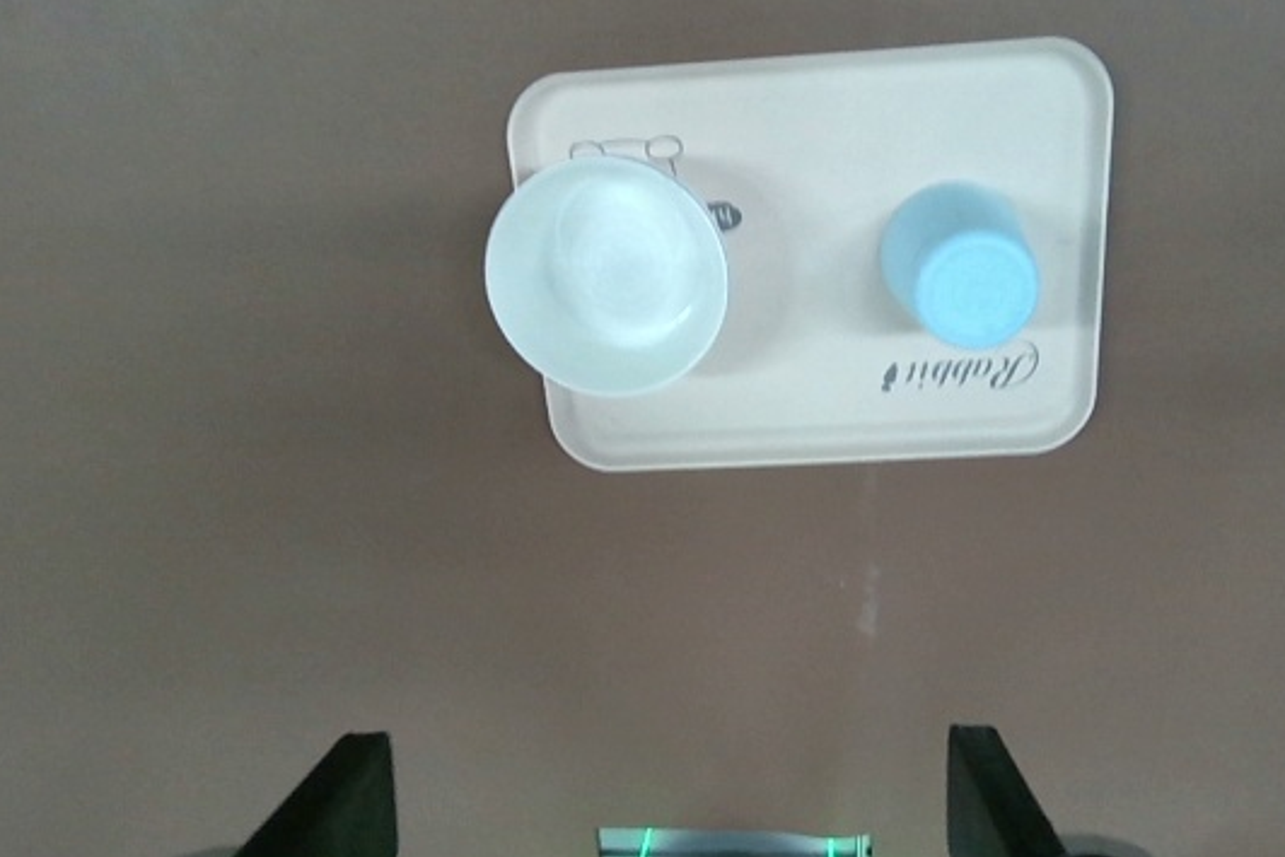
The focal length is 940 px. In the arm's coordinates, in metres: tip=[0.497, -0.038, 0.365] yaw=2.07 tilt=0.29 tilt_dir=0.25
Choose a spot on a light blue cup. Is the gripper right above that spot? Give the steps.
Light blue cup: at (960, 266)
Spot straight below the gripper: (762, 261)
Offset right in the picture: about 0.088 m
Offset up in the picture: about 0.020 m
Picture right, in the arm's axes = (cos(yaw), sin(yaw)) = (cos(2.07), sin(2.07)) = (-0.479, 0.878)
Picture up, in the arm's axes = (-sin(yaw), cos(yaw)) = (-0.878, -0.479)
Move = offset right * picture right + offset up * picture up = 0.088 * (-0.479, 0.878) + 0.020 * (-0.878, -0.479) = (-0.060, 0.068) m
New position = tip + move = (0.497, -0.038) + (-0.060, 0.068) = (0.437, 0.030) m
Distance to move = sqrt((-0.060)^2 + 0.068^2) = 0.091 m
Lined up (within 0.02 m)? 0.091 >= 0.02, so no
